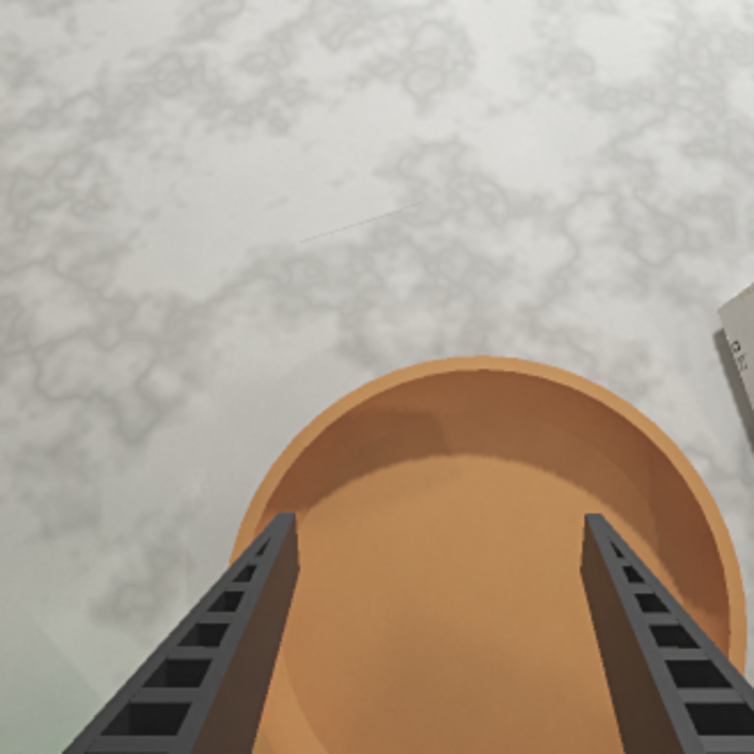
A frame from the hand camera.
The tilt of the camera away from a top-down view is 22 degrees.
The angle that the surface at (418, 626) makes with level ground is 0 degrees.
